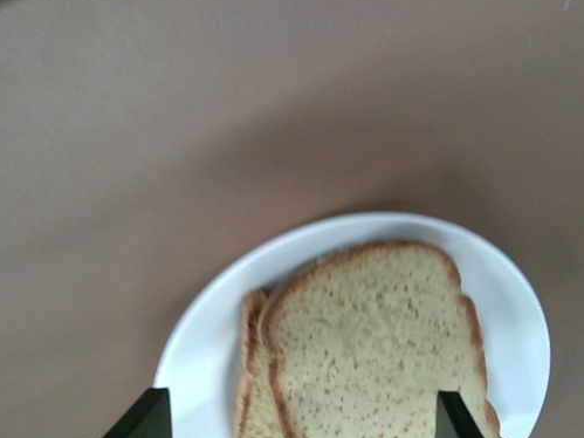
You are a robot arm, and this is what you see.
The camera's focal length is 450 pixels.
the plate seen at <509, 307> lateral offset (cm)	10.7 to the right
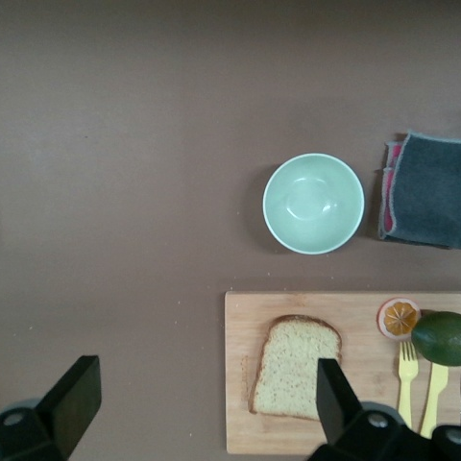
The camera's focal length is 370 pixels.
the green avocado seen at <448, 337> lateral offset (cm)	26.7 to the right
